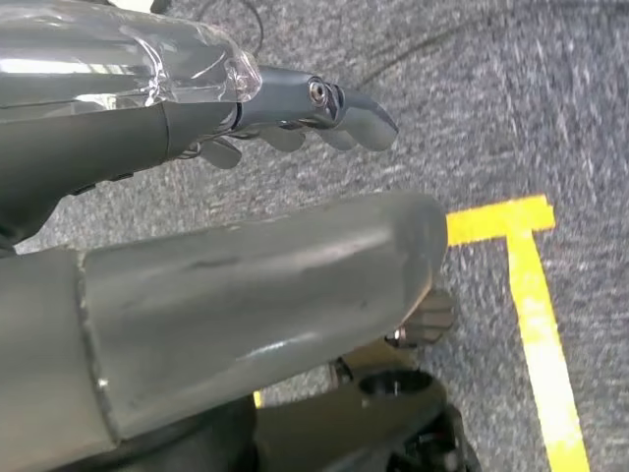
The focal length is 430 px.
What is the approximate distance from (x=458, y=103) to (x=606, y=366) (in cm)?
35.6

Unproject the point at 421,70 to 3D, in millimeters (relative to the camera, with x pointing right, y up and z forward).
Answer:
(137, 213, 548)

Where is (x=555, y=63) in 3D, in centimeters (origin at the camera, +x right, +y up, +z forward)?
(28.1, 20.1, 49.8)

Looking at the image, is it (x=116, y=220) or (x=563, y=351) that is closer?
(x=563, y=351)

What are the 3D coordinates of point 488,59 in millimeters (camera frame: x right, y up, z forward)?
(213, 215, 521)

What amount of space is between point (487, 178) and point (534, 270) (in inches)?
4.90

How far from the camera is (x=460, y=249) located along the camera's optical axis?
546mm

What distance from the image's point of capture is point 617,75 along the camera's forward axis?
1.573 ft

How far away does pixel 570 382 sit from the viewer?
51.4cm

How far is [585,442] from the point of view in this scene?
513 mm

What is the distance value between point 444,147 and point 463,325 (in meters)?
0.229

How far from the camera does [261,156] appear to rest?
2.066 ft

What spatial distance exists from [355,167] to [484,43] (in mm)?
217

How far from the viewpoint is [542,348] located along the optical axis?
0.522 meters

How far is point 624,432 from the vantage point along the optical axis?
0.499m

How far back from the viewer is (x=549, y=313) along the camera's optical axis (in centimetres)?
51.6

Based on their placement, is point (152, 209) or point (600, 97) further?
point (152, 209)

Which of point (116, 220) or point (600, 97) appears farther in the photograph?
point (116, 220)

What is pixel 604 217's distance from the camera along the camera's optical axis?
19.40 inches

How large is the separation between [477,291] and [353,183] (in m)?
0.213

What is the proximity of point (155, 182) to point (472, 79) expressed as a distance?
0.503m
